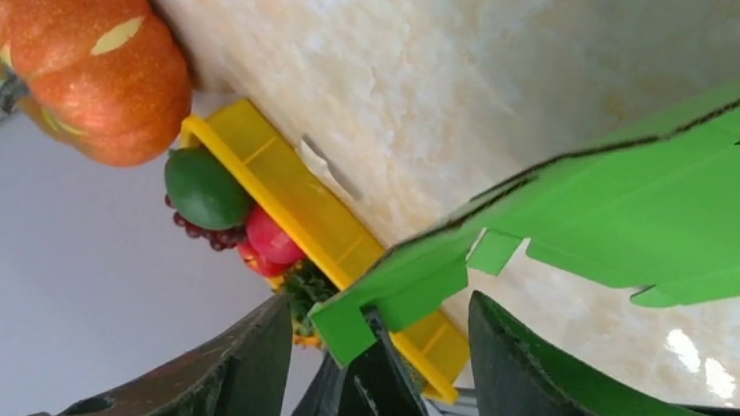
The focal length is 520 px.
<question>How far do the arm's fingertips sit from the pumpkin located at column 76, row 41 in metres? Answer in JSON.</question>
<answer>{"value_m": 0.402}</answer>
